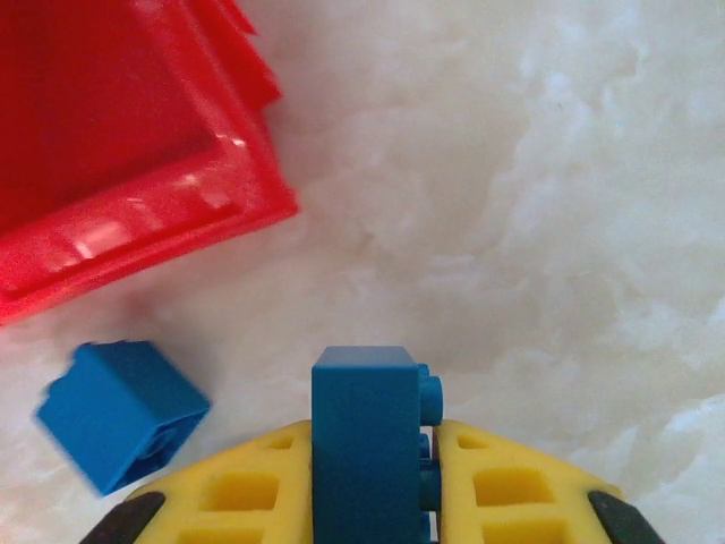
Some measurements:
Question: Which object has the greater depth, the blue brick at 368,442 or the surface at 706,121?
Answer: surface at 706,121

Question: Quick one: depth of the table at 510,204? Use meters. Just the number.
Answer: 0.150

Question: Looking at this photo, is the surface at 320,184 or the surface at 559,502 farther from where the picture was taken?
Answer: surface at 320,184

Question: how far apart the blue brick at 368,442 and the table at 510,204
Use meters. Just the number.
Answer: 0.104

